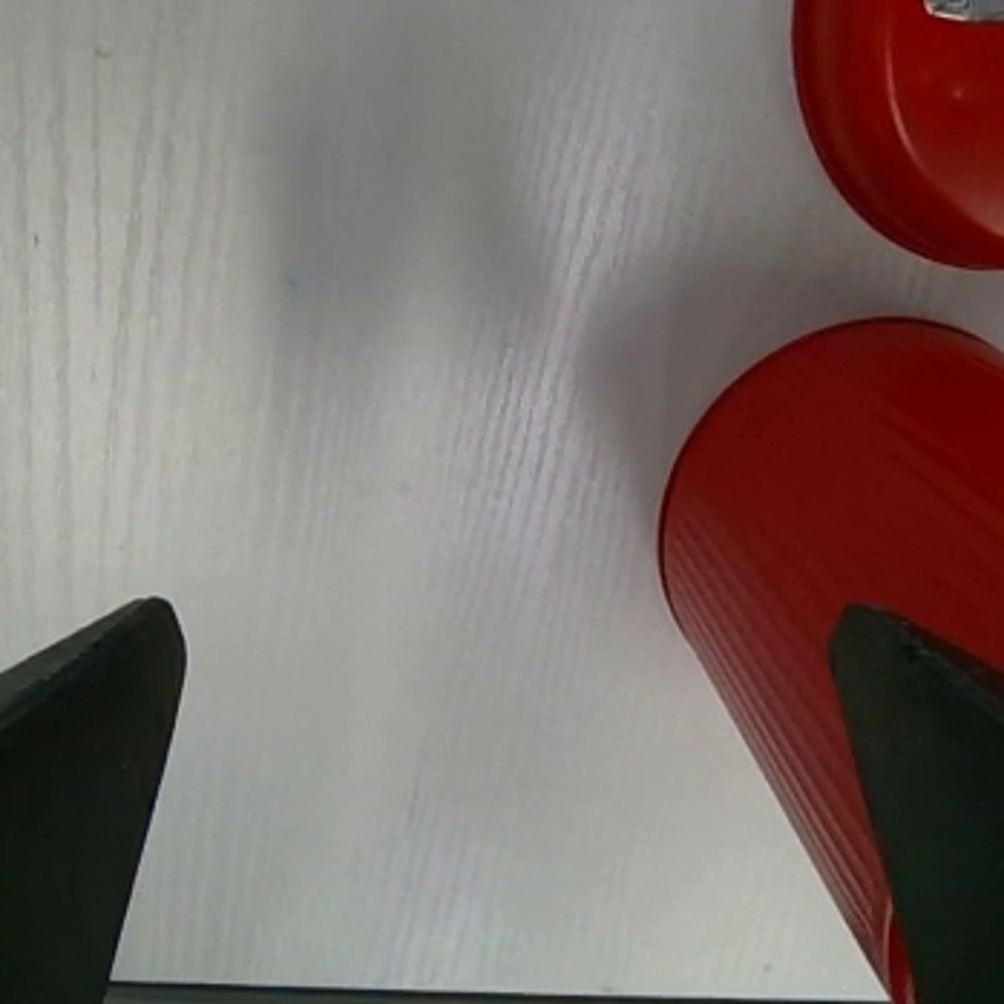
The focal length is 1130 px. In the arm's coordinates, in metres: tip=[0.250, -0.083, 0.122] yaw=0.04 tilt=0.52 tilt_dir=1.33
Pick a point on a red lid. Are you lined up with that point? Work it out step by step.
Red lid: pixel (999, 139)
Going straight down, the gripper lands at: (441, 395)
Gap right in the picture ≈ 0.112 m
Gap up in the picture ≈ 0.058 m
Picture right, in the arm's axes = (cos(yaw), sin(yaw)) = (cos(0.04), sin(0.04)) = (0.999, 0.040)
Picture up, in the arm's axes = (-sin(yaw), cos(yaw)) = (-0.040, 0.999)
Move = gap right × picture right + gap up × picture up = 0.112 × (0.999, 0.040) + 0.058 × (-0.040, 0.999) = (0.110, 0.062) m
New position = tip + move = (0.250, -0.083) + (0.110, 0.062) = (0.360, -0.021) m
Length of the move = √(0.110² + 0.062²) = 0.126 m
Lined up (within 0.02 m)? 0.126 ≥ 0.02, so no
